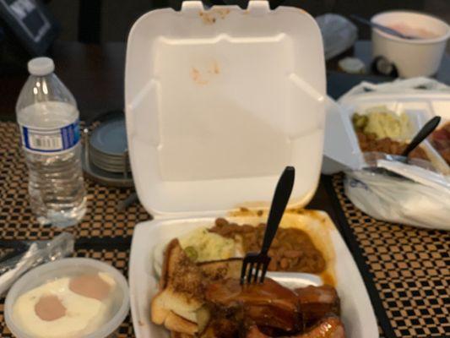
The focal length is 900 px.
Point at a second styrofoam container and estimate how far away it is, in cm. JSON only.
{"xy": [398, 106], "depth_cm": 121.9}
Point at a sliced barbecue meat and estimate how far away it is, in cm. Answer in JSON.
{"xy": [257, 302], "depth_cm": 84.2}
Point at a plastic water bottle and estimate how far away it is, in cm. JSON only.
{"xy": [51, 145], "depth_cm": 96.2}
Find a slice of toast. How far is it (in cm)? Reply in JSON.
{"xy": [178, 290], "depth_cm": 86.4}
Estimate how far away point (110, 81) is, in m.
1.308
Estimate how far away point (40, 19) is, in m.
1.382
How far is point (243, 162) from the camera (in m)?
1.054
